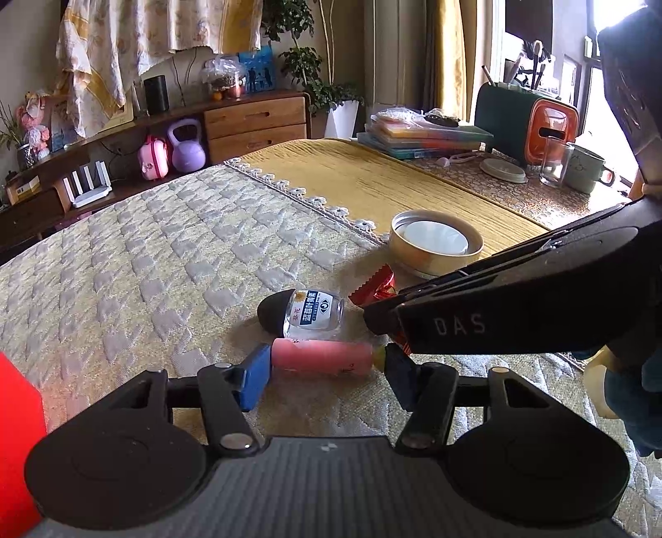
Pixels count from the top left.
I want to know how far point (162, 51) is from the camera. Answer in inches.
Approximately 42.1 in.
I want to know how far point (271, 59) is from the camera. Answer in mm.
Approximately 1400 mm.
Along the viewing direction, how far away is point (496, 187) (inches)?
Approximately 15.0 in.
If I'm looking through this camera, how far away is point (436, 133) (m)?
Approximately 0.446 m.
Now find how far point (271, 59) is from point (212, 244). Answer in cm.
Approximately 164.4 cm.
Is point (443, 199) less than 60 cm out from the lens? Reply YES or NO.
YES.
